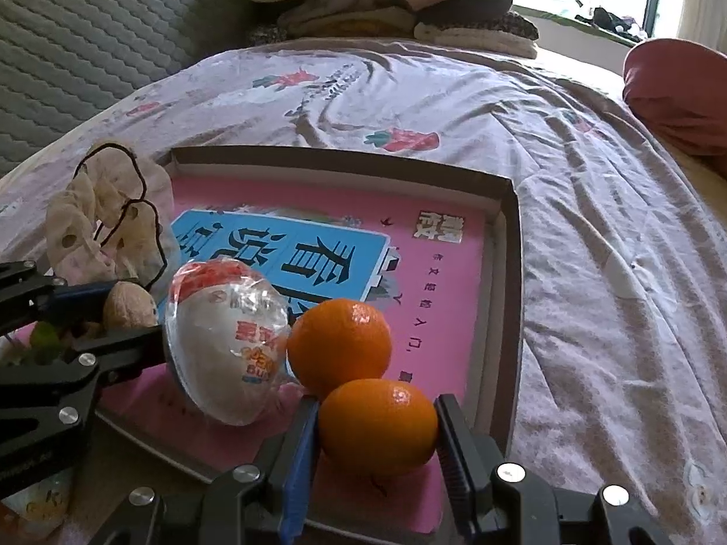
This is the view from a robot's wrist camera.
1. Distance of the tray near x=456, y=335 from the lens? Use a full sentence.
Measured from the camera, the tray near x=456, y=335 is 167 millimeters away.
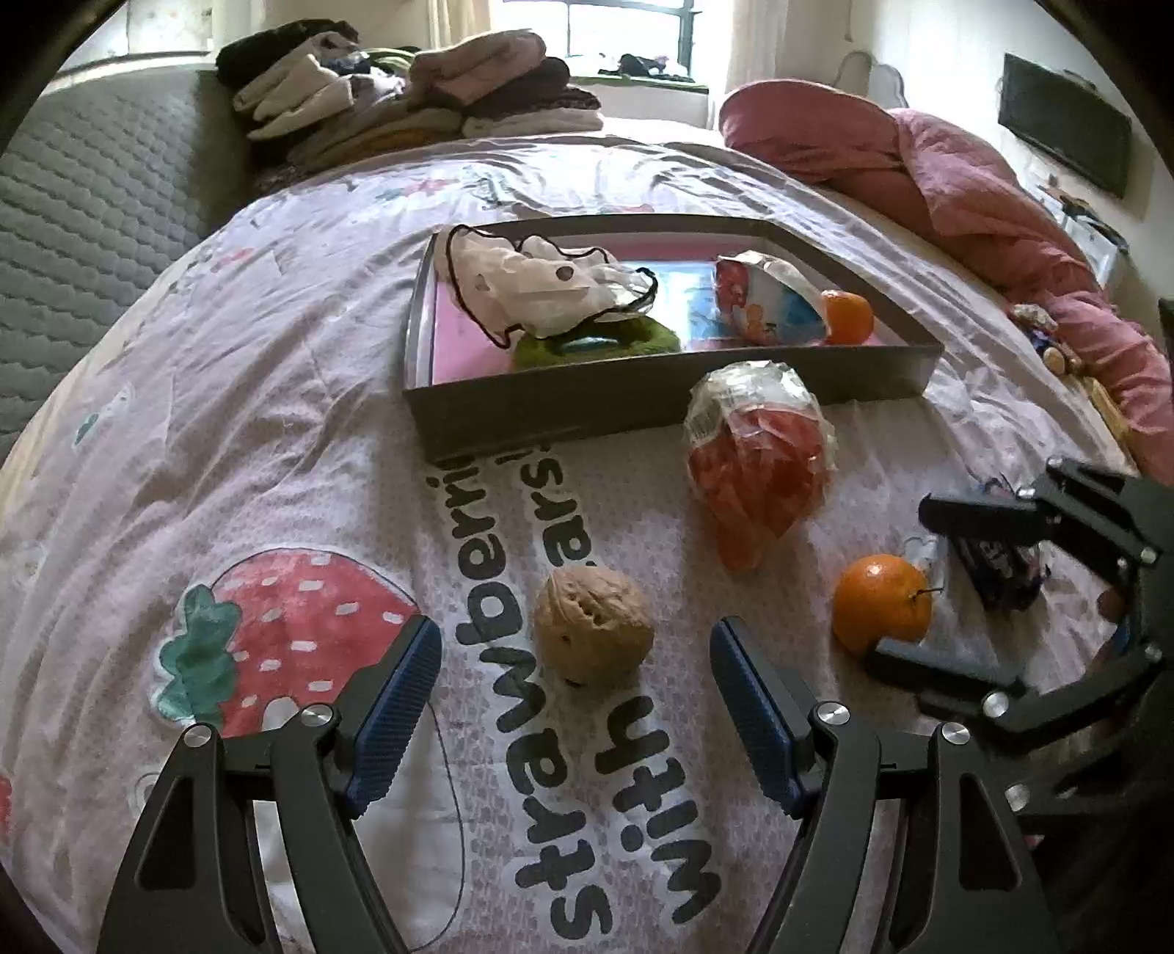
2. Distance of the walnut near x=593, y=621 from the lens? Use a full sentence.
Measured from the camera, the walnut near x=593, y=621 is 114 millimeters away.
